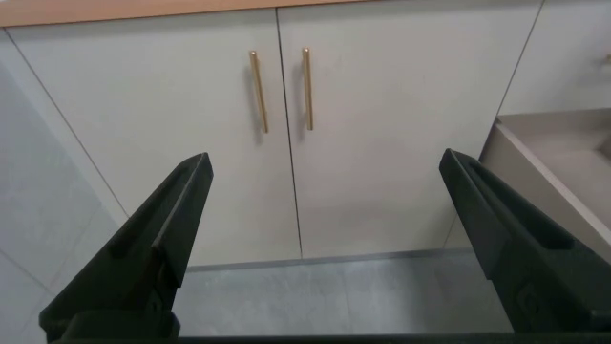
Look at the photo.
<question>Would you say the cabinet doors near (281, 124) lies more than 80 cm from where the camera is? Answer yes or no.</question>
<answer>no</answer>
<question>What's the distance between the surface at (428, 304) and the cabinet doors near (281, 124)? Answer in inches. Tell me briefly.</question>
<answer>The distance from the surface at (428, 304) to the cabinet doors near (281, 124) is 26.7 in.</answer>
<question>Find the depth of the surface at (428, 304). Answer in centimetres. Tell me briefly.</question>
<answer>The surface at (428, 304) has a depth from the camera of 88.7 cm.</answer>
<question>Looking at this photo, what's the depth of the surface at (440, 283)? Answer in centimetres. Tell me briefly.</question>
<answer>The depth of the surface at (440, 283) is 92.9 cm.</answer>
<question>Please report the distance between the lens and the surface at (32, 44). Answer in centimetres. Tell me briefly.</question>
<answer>From where the picture was taken, the surface at (32, 44) is about 45.4 cm away.</answer>
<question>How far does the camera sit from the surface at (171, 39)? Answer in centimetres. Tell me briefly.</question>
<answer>The camera sees the surface at (171, 39) at a depth of 46.4 cm.</answer>
